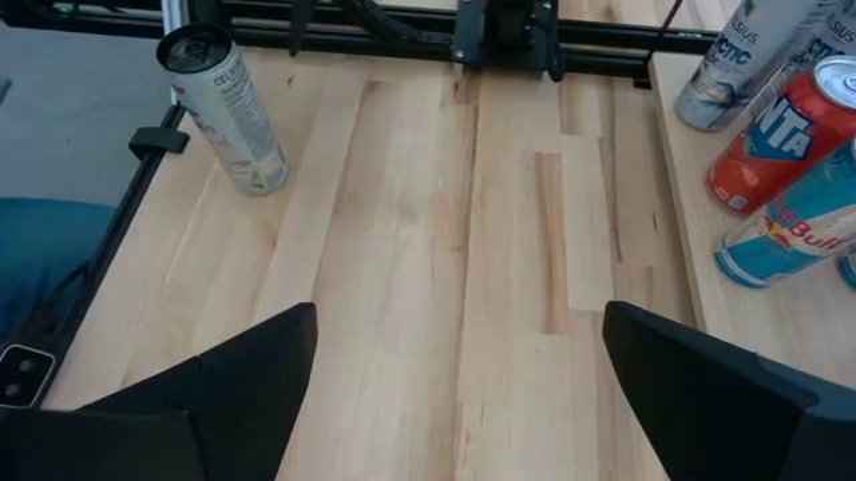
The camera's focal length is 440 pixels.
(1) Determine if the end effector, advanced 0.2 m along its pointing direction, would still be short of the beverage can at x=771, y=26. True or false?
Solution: True.
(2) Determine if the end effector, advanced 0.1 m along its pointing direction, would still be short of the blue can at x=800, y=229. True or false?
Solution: True.
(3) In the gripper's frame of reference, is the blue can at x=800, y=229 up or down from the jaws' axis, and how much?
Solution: Down 0.036 m.
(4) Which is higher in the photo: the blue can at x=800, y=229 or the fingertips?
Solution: The blue can at x=800, y=229.
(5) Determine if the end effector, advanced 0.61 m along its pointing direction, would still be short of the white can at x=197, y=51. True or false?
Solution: False.
